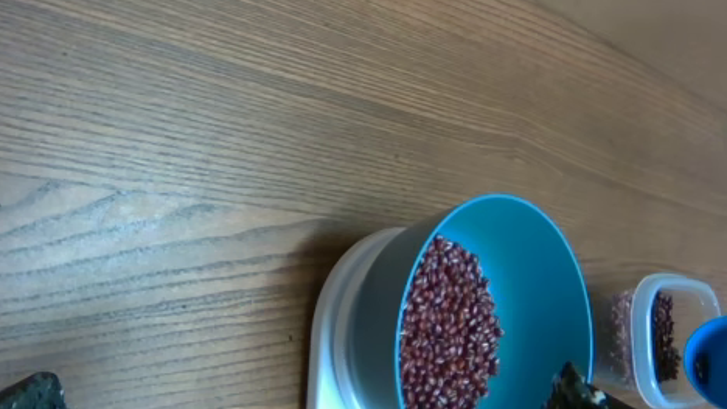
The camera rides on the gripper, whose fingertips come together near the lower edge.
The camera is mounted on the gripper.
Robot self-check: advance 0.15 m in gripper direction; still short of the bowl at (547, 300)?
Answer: yes
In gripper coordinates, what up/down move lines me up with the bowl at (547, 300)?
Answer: 0.122 m down
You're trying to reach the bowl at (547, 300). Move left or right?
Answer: right
